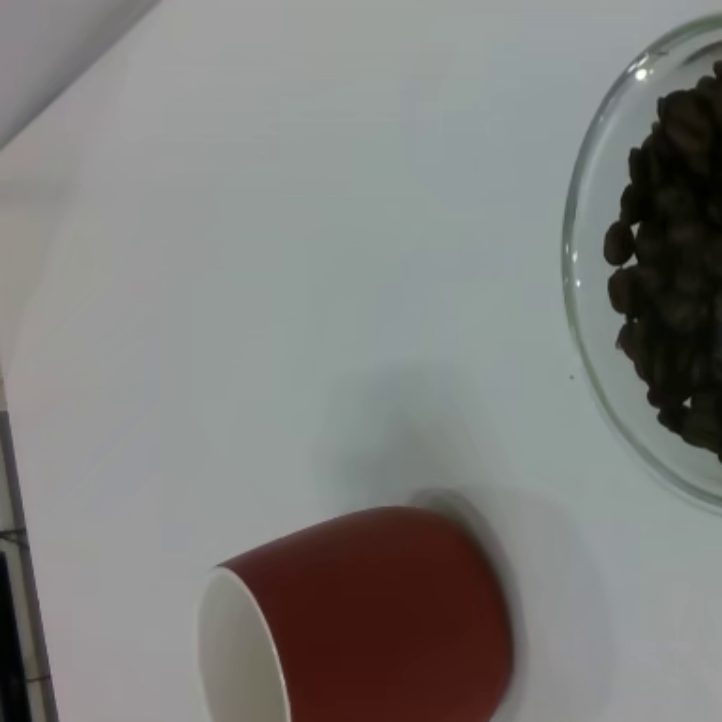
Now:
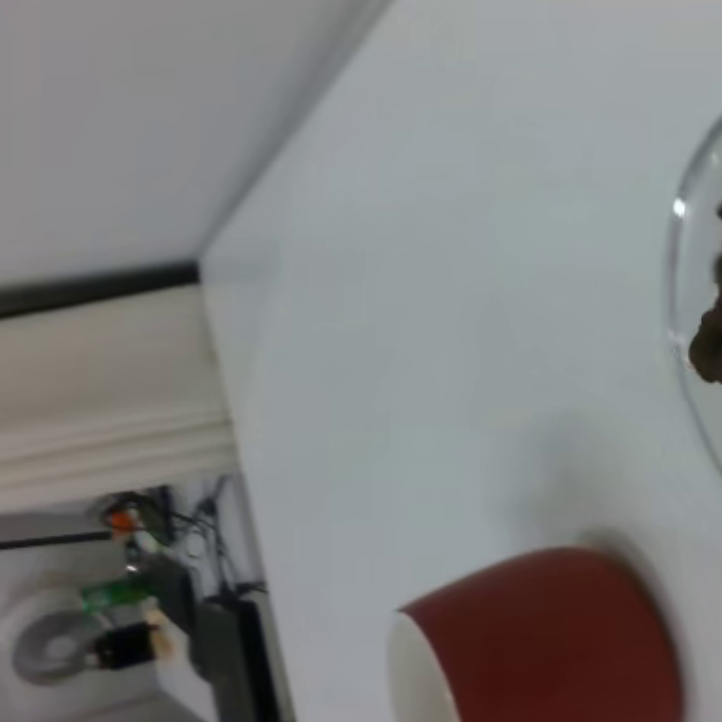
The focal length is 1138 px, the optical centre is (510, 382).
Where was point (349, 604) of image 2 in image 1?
[130, 558]
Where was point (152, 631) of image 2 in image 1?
out of view
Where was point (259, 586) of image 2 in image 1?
[11, 535]
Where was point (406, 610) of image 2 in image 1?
[228, 565]
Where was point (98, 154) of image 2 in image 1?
out of view
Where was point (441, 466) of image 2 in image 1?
[256, 416]
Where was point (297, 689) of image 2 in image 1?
[56, 645]
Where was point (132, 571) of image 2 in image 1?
out of view
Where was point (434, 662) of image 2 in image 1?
[263, 621]
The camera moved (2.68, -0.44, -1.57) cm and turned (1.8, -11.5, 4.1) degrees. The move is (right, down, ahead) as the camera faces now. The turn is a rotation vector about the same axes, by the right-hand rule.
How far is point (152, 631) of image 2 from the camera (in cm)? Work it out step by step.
In image 1: out of view, so can't triangulate
Depth by eye ≈ 240.9 cm
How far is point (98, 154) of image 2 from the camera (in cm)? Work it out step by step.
In image 1: out of view, so can't triangulate
Depth by eye ≈ 68.8 cm
